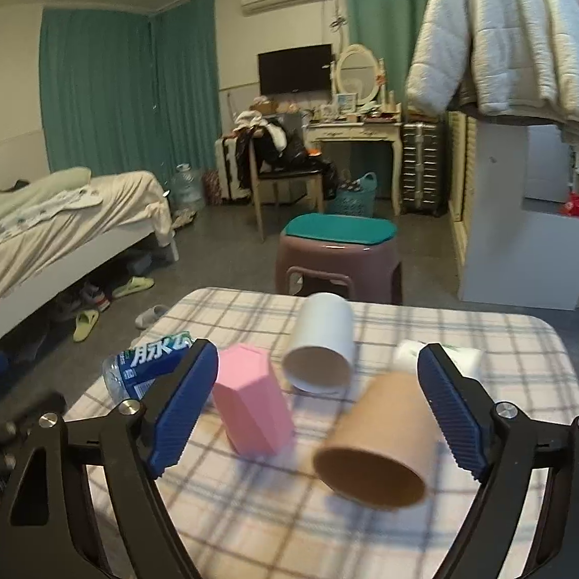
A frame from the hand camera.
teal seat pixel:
(340,230)
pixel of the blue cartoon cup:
blue cartoon cup not visible
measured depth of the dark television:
242.3 centimetres
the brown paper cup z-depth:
17.1 centimetres
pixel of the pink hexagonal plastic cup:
(252,407)
